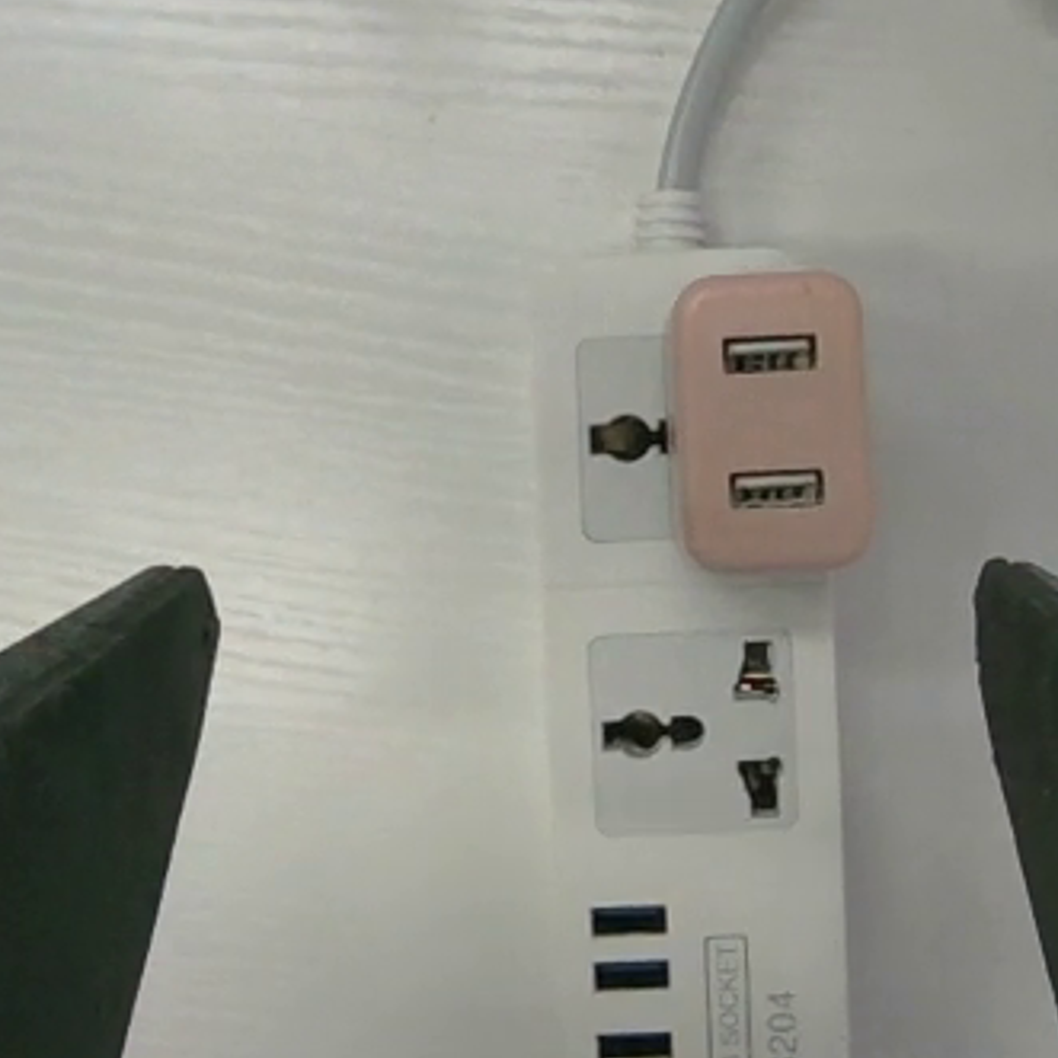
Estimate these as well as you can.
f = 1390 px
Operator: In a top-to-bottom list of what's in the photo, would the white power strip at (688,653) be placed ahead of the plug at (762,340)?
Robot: no
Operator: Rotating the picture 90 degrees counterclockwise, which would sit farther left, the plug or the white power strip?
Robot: the plug
